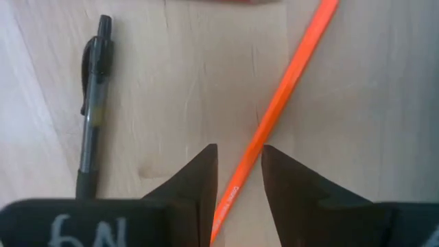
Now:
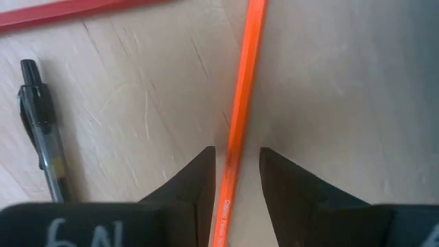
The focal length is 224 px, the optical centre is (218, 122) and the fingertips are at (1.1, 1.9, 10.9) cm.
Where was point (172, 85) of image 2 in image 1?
[221, 74]
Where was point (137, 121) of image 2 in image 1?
[180, 96]
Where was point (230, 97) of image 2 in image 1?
[266, 98]
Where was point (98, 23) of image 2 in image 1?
[175, 2]
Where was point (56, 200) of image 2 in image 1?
[86, 145]
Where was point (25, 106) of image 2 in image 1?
[91, 54]
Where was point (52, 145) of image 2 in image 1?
[99, 94]
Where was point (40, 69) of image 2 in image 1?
[112, 27]
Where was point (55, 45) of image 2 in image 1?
[133, 11]
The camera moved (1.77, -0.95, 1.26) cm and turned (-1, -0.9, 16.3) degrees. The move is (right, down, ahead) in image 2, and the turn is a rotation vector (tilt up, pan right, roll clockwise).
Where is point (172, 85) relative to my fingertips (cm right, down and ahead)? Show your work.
Match in image 1: (221, 74)
Lens distortion: small
With the camera's turn undone = (221, 74) rotated by (1, 0.9, -16.3) degrees = (210, 71)
Disparity in x = 210 - 172 = 38 px
Pixels from centre = 210 - 218 = -8 px
Depth = (focal length * move right - pixels from centre * move ahead) / disparity = (224 * 1.77 - (-8) * 1.26) / 38 = (396.48 - (-10.08)) / 38 = 406.56 / 38 = 10.7 cm
Right of the camera = (x - centre x) * depth / focal length = (172 - 218) * 10.7 / 224 = -2.2 cm
Down from the camera = (y - centre y) * depth / focal length = (85 - 122) * 10.7 / 224 = -1.8 cm
Offset = (right, down, depth) - fingertips = (-2.2, -1.8, 10.7) - (1.1, 1.9, 10.9) = (-3.3, -3.7, -0.2) cm
Between the fingers? no
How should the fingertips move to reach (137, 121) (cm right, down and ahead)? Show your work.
Match in image 1: (180, 96)
Lens distortion: small
With the camera's turn undone = (180, 96) rotated by (1, 0.9, -16.3) degrees = (177, 103)
Disparity in x = 177 - 137 = 40 px
Pixels from centre = 177 - 218 = -41 px
Depth = (focal length * move right - pixels from centre * move ahead) / disparity = (224 * 1.77 - (-41) * 1.26) / 40 = (396.48 - (-51.66)) / 40 = 448.14 / 40 = 11.2 cm
Right of the camera = (x - centre x) * depth / focal length = (137 - 218) * 11.2 / 224 = -4.0 cm
Down from the camera = (y - centre y) * depth / focal length = (121 - 122) * 11.2 / 224 = 0.0 cm
Offset = (right, down, depth) - fingertips = (-4.0, 0.0, 11.2) - (1.1, 1.9, 10.9) = (-5.1, -1.9, 0.3) cm
Between the fingers? no
